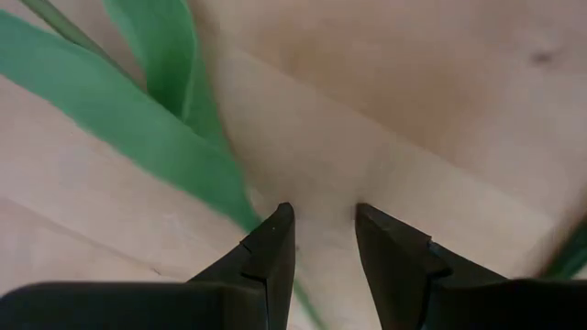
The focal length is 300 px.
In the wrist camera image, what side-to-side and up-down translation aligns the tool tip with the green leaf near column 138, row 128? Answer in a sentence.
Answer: To face the green leaf near column 138, row 128 head-on, the hand should translate 6.2 cm left and 3.4 cm up.
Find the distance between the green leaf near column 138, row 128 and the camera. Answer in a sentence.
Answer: In this image, the depth of the green leaf near column 138, row 128 is roughly 9.8 cm.
